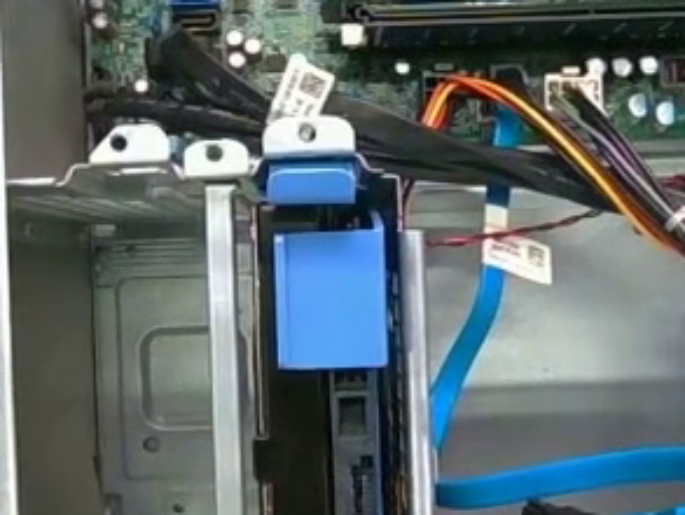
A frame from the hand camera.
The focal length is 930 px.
* **which farther the disk at (330, 293) vs the metal cage at (160, 394):** the metal cage
* **which farther pixel (496, 462) vs pixel (227, 221):** pixel (496, 462)
* **which farther pixel (192, 167) vs pixel (351, 87):** pixel (351, 87)
* **which farther pixel (143, 481) vs pixel (1, 471):** pixel (143, 481)
* **direct distance the metal cage at (160, 394)–the disk at (330, 293):** 17.0 centimeters
* **depth of pixel (573, 286):** 34.0 centimeters
* **measured distance pixel (351, 87) to pixel (192, 167):** 15.3 centimeters
